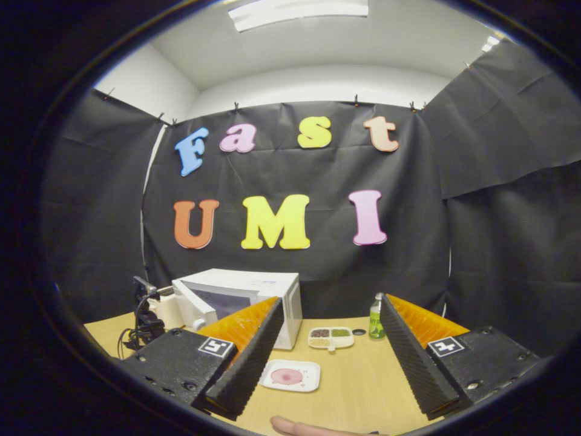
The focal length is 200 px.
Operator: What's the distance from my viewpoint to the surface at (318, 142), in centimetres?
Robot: Roughly 96.7 cm.
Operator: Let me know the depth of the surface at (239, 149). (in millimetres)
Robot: Roughly 1025 mm.
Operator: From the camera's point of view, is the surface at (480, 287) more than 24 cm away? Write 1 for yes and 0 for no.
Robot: 1
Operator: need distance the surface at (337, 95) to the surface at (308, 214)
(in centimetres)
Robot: Roughly 105.7 cm.
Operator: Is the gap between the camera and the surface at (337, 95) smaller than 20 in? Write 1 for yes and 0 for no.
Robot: 0
